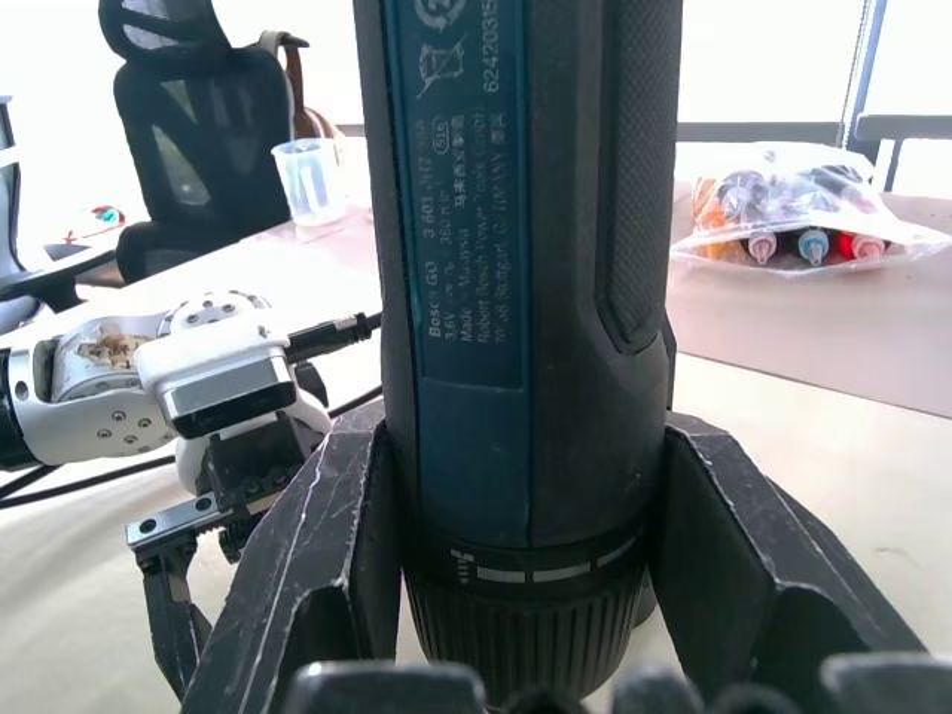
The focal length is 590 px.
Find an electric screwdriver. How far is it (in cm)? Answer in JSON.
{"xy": [521, 118], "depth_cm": 5.7}
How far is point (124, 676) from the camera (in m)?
0.228
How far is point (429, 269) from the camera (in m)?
0.064
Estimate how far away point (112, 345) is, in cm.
26.8
